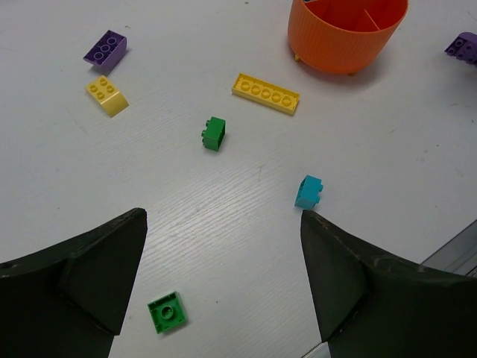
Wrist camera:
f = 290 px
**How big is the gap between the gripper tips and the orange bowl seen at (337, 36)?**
13.0 inches

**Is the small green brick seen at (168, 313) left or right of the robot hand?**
left

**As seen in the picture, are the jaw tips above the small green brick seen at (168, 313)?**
yes

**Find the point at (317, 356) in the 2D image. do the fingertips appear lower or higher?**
higher

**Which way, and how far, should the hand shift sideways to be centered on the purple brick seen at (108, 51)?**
left: 7.1 inches

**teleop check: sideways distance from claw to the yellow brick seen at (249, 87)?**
right: 1.1 inches

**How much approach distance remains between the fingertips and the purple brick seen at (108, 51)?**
13.2 inches

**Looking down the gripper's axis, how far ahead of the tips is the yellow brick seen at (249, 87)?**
11.6 inches

